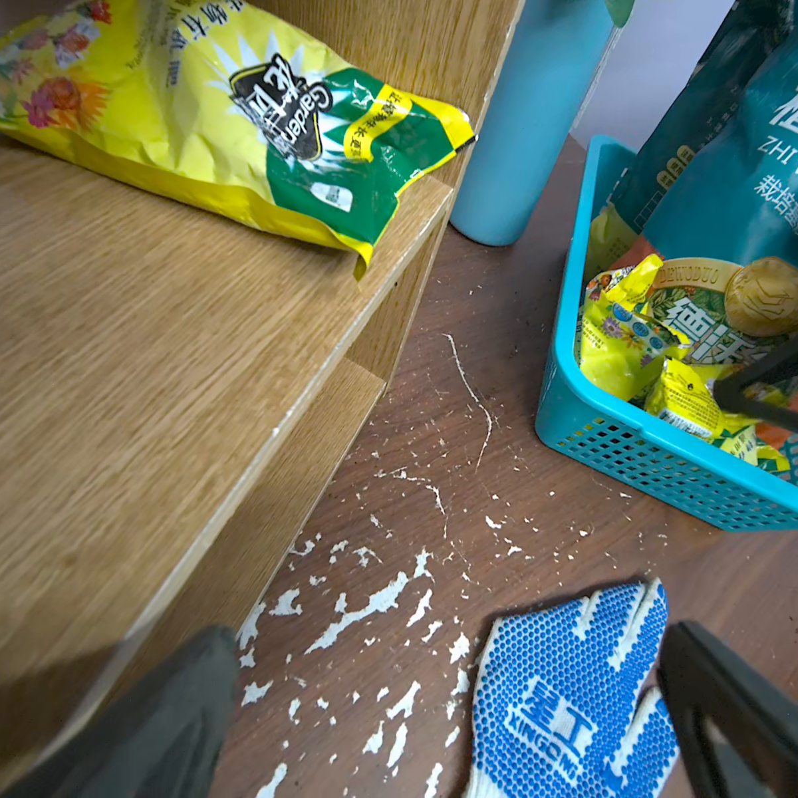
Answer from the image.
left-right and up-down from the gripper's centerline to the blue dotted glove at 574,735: 77 millimeters right / 192 millimeters down
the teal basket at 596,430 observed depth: 314 millimeters
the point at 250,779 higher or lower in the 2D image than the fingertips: lower
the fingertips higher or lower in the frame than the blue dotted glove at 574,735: higher
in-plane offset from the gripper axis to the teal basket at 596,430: 110 millimeters right / 76 millimeters down
